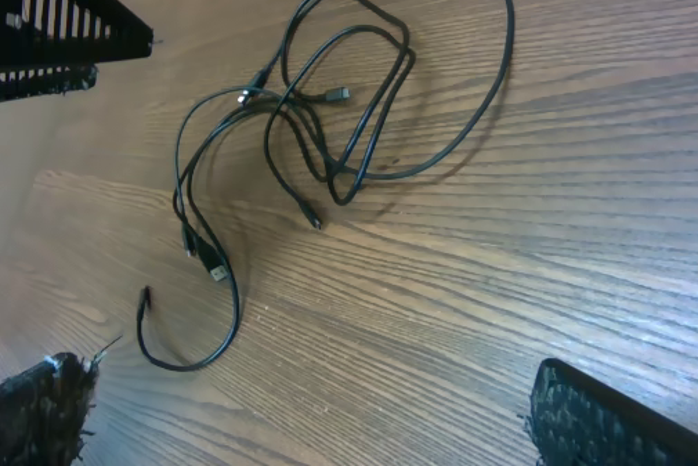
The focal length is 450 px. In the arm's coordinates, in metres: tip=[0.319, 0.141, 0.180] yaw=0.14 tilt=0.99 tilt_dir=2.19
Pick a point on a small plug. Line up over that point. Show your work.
Small plug: at (208, 256)
Where the gripper would land: (527, 397)
Gap right in the image: about -0.265 m
Gap up in the image: about 0.127 m
Image right, in the arm's axes = (cos(yaw), sin(yaw)) = (cos(0.14), sin(0.14)) = (0.990, 0.140)
Image up, in the arm's axes = (-sin(yaw), cos(yaw)) = (-0.140, 0.990)
Move = gap right * image right + gap up * image up = -0.265 * (0.990, 0.140) + 0.127 * (-0.140, 0.990) = (-0.280, 0.089) m
Target = tip + move = (0.319, 0.141) + (-0.280, 0.089) = (0.039, 0.230) m
Length of the move = sqrt((-0.280)^2 + 0.089^2) = 0.294 m
Lined up already (within 0.02 m)? 0.294 >= 0.02, so no
